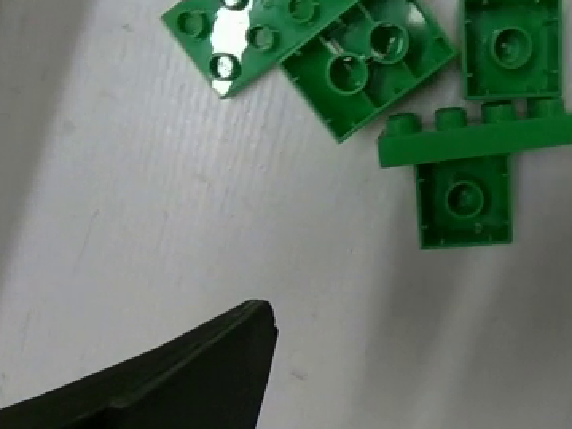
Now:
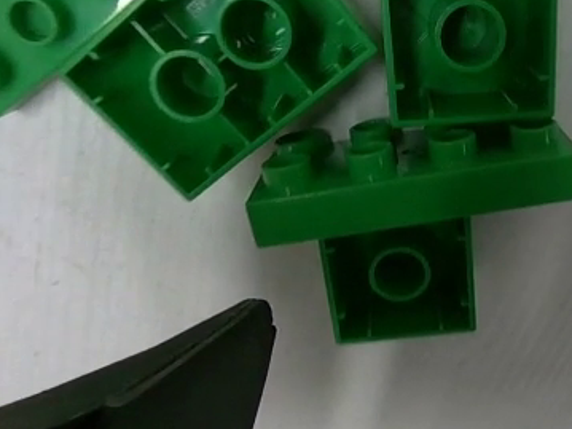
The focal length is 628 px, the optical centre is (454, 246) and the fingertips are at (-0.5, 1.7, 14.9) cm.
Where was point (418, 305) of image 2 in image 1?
[475, 222]
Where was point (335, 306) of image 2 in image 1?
[421, 220]
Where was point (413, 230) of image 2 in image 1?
[473, 167]
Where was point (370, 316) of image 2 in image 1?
[443, 230]
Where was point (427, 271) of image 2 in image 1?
[482, 199]
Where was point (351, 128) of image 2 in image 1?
[435, 111]
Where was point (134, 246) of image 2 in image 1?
[287, 190]
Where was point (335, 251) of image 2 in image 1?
[424, 181]
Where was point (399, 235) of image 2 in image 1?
[464, 172]
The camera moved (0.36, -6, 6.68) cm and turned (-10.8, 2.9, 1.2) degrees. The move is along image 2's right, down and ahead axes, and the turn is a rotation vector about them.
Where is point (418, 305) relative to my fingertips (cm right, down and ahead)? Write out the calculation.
Same point in image 1: (475, 222)
Lens distortion: small
With the camera's turn undone = (475, 222) rotated by (10.8, -2.9, -1.2) degrees = (441, 101)
Disparity in y = 101 - 305 = -204 px
Pixels from centre = 101 - 246 = -145 px
Depth = (focal length * move down - pixels from centre * move ahead) / disparity = (628 * (-6) - (-145) * 6.68) / (-204) = (-3768 - (-968.6)) / (-204) = -2799.4 / (-204) = 13.7 cm
Right of the camera = (x - centre x) * depth / focal length = (418 - 454) * 13.7 / 628 = -0.8 cm
Down from the camera = (y - centre y) * depth / focal length = (305 - 246) * 13.7 / 628 = 1.3 cm
From the fingertips = (right, down, depth) - fingertips = (-0.8, 1.3, 13.7) - (-0.5, 1.7, 14.9) = (-0.3, -0.4, -1.2) cm
Is that point where the fingertips would close? maybe
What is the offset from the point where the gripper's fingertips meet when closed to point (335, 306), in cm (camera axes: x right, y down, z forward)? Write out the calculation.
Same point in image 1: (421, 220)
Lens distortion: small
With the camera's turn undone = (421, 220) rotated by (10.8, -2.9, -1.2) degrees = (386, 100)
Disparity in y = 100 - 306 = -206 px
Pixels from centre = 100 - 246 = -146 px
Depth = (focal length * move down - pixels from centre * move ahead) / disparity = (628 * (-6) - (-146) * 6.68) / (-206) = (-3768 - (-975.28)) / (-206) = -2792.72 / (-206) = 13.6 cm
Right of the camera = (x - centre x) * depth / focal length = (335 - 454) * 13.6 / 628 = -2.6 cm
Down from the camera = (y - centre y) * depth / focal length = (306 - 246) * 13.6 / 628 = 1.3 cm
From the fingertips = (right, down, depth) - fingertips = (-2.6, 1.3, 13.6) - (-0.5, 1.7, 14.9) = (-2.1, -0.4, -1.3) cm
Is that point where the fingertips would close? maybe
